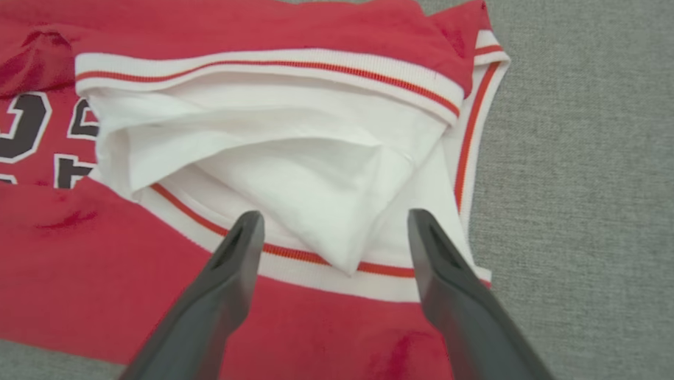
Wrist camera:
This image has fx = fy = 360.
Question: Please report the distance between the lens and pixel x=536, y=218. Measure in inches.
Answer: 5.8 in

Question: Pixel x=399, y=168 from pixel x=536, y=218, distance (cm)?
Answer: 6.2 cm

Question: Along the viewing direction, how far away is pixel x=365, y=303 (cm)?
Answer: 13.3 cm

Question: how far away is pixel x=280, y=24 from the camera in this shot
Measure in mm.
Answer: 158 mm

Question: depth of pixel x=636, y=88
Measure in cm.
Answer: 16.5 cm

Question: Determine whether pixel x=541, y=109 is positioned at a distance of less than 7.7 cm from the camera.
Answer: no

